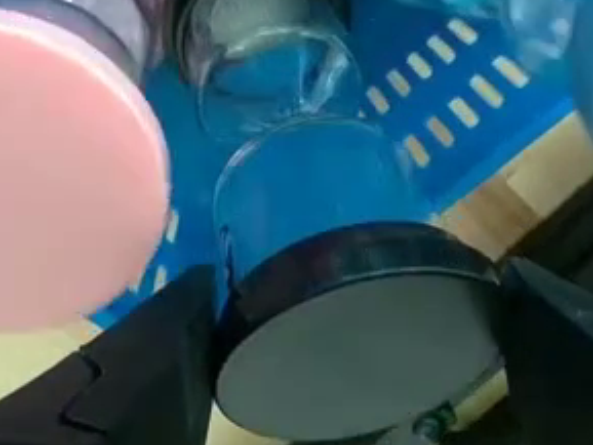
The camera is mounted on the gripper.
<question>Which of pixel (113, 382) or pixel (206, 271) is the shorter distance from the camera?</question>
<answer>pixel (113, 382)</answer>
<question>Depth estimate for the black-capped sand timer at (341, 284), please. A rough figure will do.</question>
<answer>about 9 cm</answer>
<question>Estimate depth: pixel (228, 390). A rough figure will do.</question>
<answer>about 9 cm</answer>
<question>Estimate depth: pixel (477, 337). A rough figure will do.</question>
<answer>about 10 cm</answer>
